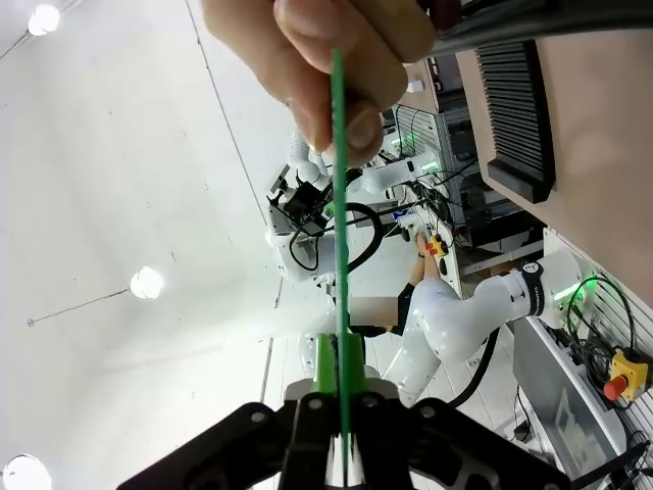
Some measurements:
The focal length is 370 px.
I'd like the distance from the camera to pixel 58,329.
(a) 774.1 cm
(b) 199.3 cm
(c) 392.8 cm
(c) 392.8 cm
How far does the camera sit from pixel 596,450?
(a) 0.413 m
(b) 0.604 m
(b) 0.604 m
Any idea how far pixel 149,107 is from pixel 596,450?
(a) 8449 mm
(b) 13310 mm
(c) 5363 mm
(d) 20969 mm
(c) 5363 mm
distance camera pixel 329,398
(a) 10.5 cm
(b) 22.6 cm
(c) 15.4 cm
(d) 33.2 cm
(a) 10.5 cm
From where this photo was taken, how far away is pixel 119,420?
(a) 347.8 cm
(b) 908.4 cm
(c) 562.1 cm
(a) 347.8 cm
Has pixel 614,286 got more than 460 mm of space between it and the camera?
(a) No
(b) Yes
(b) Yes
